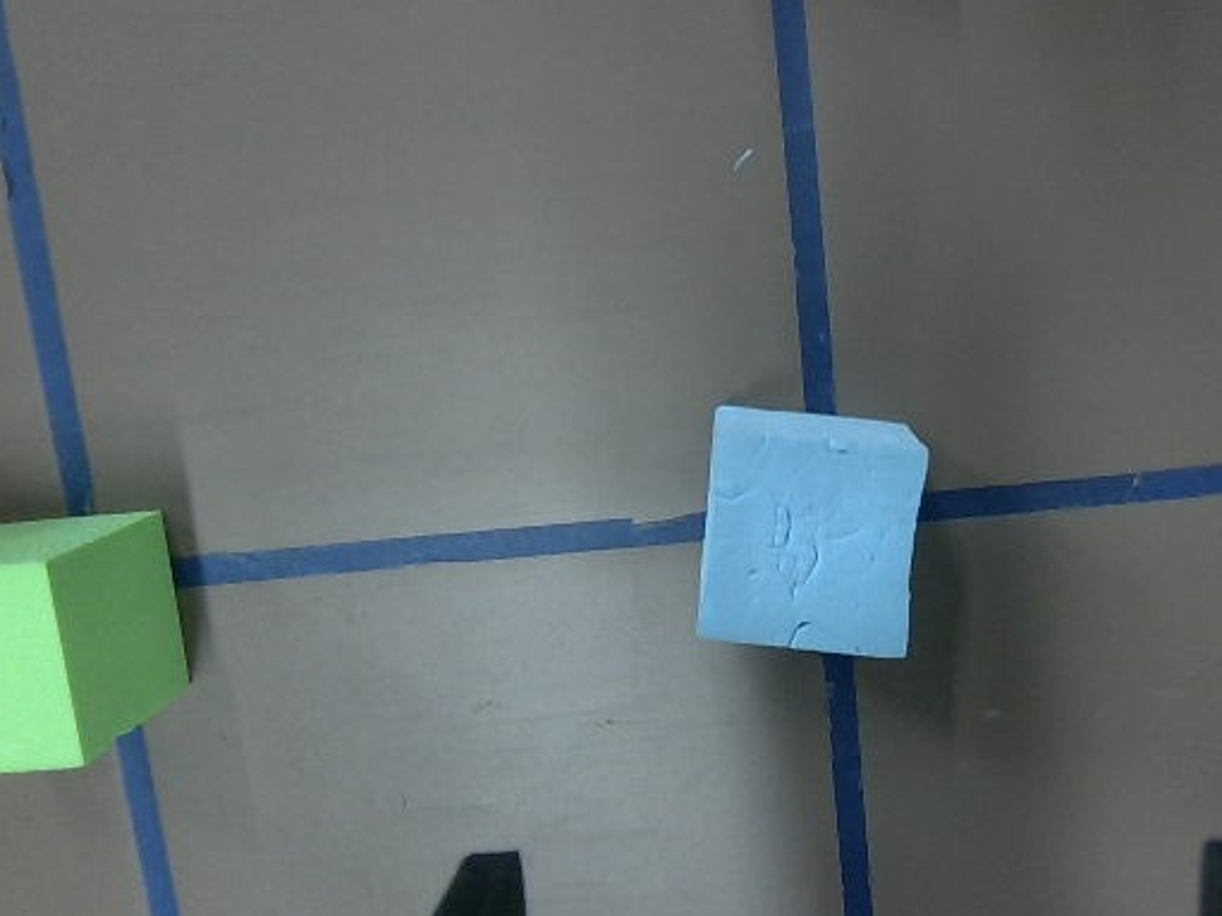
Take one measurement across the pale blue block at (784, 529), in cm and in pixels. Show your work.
Actual span ≈ 5.8 cm
Edges: (707, 522), (912, 542)
Span in the image = √((912 - 707)² + (542 - 522)²) = 206 px
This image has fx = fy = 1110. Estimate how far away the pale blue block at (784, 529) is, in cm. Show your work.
Depth = focal length × actual span / span in the image = 1110 × 5.8 / 206 = 31.3 cm
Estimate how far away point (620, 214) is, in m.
0.354
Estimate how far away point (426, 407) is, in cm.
36.5
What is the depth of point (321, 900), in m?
0.396
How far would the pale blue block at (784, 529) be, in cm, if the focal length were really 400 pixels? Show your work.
Depth = focal length × actual span / span in the image = 400 × 5.8 / 206 = 11.3 cm
